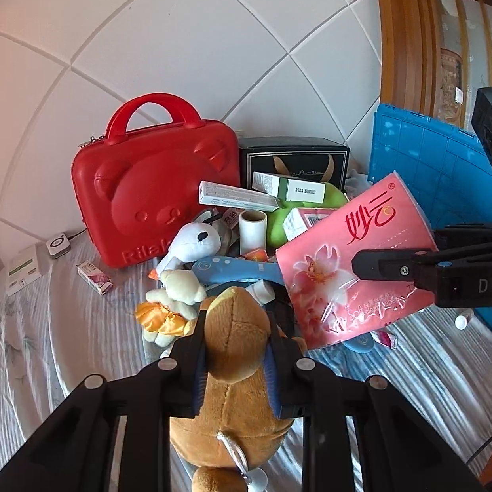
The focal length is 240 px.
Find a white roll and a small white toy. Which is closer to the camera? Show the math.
White roll: at (253, 230), depth ≈ 38.0 cm
Small white toy: at (179, 293), depth ≈ 30.4 cm
Depths: 30.4 < 38.0
Answer: small white toy
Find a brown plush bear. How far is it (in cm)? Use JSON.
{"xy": [235, 388], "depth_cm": 10.2}
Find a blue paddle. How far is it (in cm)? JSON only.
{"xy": [231, 265], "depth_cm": 32.1}
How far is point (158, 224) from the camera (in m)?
0.380
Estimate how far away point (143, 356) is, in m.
0.293
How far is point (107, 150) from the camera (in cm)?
30.1
